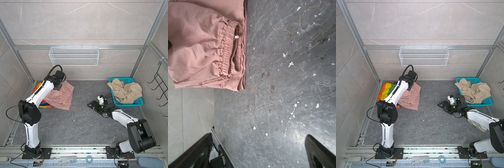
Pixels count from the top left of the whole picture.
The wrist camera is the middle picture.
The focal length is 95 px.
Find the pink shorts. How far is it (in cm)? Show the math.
Pixel: (199, 51)
Endpoints: (171, 44), (246, 45)
Size in the image = √((246 - 171)² + (45 - 44)²) = 75 px
True size ≈ 23.1 cm
Distance from the camera = focal length · true size / size in the image = 95 · 23.1 / 75 = 29.3 cm
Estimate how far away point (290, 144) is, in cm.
18.5
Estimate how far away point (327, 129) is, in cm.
13.6
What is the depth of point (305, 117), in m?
0.161
